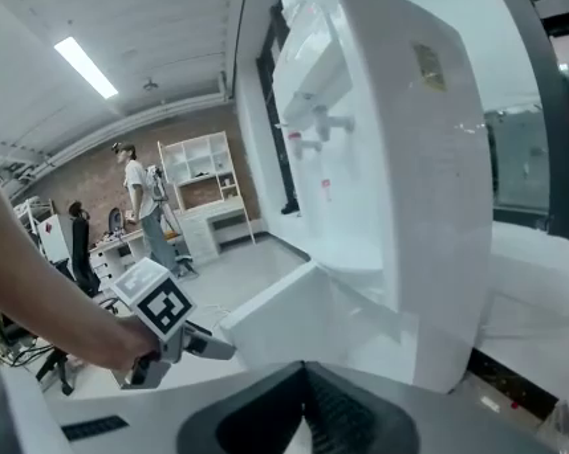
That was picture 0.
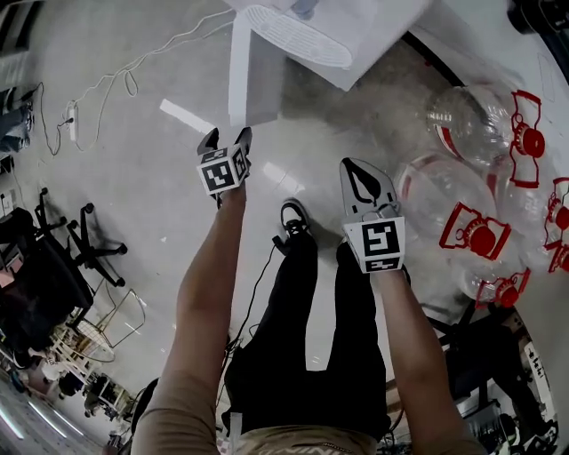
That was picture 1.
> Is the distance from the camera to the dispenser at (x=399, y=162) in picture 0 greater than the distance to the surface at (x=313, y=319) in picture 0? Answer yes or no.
No
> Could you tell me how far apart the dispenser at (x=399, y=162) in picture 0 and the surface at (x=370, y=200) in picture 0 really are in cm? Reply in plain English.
The distance of the dispenser at (x=399, y=162) in picture 0 from the surface at (x=370, y=200) in picture 0 is about 7.2cm.
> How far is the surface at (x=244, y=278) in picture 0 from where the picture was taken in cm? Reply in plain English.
Relative to the camera, the surface at (x=244, y=278) in picture 0 sits at a depth of 170.4cm.
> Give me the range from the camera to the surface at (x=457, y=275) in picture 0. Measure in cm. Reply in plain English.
The camera is separated from the surface at (x=457, y=275) in picture 0 by 23.7cm.
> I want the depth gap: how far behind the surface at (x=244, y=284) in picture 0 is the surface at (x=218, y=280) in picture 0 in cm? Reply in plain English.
The surface at (x=218, y=280) in picture 0 sits deeper in the scene than the surface at (x=244, y=284) in picture 0, by 28.0cm.
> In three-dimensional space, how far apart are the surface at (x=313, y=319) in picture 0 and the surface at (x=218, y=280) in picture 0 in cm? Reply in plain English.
The 3D distance between the surface at (x=313, y=319) in picture 0 and the surface at (x=218, y=280) in picture 0 comes to 158.8cm.
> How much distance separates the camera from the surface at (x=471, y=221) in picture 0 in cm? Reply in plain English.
From where the picture was taken, the surface at (x=471, y=221) in picture 0 is about 23.6cm away.
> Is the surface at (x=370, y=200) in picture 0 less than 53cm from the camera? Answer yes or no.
Yes
